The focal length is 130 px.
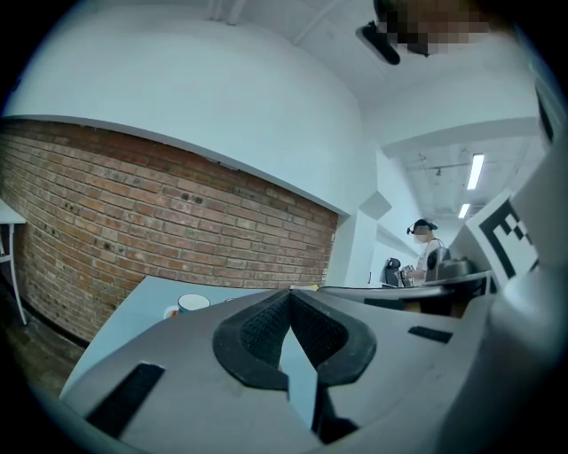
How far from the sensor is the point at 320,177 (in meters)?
0.833

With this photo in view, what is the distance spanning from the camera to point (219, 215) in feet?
2.156

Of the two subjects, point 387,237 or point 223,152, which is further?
point 387,237

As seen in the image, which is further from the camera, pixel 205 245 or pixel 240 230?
pixel 240 230

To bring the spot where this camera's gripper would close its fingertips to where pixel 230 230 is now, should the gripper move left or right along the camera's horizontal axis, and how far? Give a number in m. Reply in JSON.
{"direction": "left", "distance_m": 0.309}

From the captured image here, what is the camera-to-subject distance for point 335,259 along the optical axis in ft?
3.423

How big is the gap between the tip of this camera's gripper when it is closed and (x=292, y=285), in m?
0.871

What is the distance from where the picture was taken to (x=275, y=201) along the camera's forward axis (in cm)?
82.2

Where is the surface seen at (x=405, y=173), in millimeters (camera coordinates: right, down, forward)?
(2478, -1098, 2153)

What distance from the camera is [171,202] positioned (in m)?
0.530

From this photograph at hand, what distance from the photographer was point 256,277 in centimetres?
76.7

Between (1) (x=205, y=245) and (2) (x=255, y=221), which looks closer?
(1) (x=205, y=245)

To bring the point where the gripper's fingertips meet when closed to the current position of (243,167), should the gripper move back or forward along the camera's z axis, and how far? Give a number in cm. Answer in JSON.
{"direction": "forward", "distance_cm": 51.7}

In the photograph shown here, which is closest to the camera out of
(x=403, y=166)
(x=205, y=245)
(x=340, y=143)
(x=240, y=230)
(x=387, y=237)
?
(x=205, y=245)

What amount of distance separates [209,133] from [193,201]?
13.23 inches

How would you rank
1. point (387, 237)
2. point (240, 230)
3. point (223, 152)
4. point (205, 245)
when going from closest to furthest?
1. point (223, 152)
2. point (205, 245)
3. point (240, 230)
4. point (387, 237)

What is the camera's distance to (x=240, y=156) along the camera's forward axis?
0.572m

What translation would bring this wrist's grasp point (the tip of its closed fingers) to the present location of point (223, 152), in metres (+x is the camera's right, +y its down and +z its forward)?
(-0.295, -0.388, 0.420)

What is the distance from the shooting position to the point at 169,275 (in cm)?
52.0

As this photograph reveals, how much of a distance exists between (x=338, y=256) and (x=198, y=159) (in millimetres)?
1154

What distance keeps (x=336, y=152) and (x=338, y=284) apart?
1025 millimetres

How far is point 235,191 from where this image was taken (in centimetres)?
69.5

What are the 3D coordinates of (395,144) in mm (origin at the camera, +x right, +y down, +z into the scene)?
(973, -724, 893)

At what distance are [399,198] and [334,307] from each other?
2.571 metres

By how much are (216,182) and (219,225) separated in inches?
9.09

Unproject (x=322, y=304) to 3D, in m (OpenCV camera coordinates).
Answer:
(0.023, 0.052, 0.078)

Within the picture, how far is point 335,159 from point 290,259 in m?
0.804
